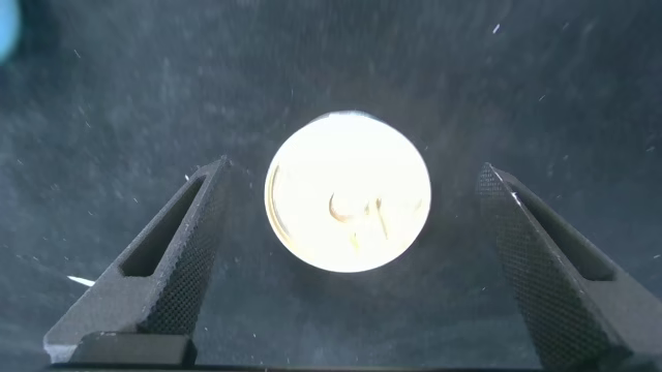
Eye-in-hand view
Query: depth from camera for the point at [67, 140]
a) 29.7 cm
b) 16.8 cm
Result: b
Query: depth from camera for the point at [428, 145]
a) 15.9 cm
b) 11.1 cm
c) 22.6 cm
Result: a
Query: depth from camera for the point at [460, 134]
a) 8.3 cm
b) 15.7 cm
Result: b
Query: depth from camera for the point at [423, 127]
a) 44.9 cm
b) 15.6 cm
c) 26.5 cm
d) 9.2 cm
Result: b
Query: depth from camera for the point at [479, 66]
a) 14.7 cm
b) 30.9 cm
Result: a
